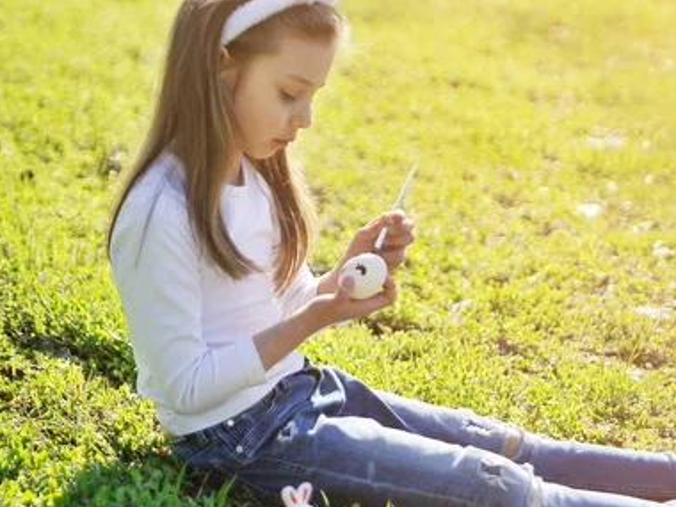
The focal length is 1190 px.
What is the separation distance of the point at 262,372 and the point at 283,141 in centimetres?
62

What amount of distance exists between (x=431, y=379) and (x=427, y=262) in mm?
1123

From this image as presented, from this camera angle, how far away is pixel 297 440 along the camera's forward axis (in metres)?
3.06

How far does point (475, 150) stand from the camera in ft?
22.0

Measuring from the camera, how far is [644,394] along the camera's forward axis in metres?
4.03

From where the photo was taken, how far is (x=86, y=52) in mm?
7416

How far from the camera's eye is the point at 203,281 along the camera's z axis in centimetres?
310

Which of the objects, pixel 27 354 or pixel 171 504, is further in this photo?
pixel 27 354

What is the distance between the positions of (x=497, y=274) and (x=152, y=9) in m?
4.54

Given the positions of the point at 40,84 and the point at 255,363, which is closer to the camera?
the point at 255,363

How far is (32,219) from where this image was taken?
189 inches

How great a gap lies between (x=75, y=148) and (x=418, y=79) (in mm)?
2941

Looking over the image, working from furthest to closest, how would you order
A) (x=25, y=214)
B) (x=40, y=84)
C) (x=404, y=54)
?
(x=404, y=54) → (x=40, y=84) → (x=25, y=214)

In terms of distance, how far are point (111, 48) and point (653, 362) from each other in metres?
4.42

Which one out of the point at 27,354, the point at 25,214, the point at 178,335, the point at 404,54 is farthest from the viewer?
the point at 404,54

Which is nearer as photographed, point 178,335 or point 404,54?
point 178,335

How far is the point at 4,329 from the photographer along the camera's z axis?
13.1 feet

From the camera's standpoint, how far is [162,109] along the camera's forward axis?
123 inches

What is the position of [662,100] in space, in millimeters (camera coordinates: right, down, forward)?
(2190, -1032, 7966)

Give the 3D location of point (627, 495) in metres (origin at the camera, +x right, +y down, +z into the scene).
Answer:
(0.78, 0.65, 3.22)

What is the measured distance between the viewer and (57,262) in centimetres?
444

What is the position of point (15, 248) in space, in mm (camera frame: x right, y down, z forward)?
(-1199, -20, 4465)

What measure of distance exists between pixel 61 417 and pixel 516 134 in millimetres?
4123
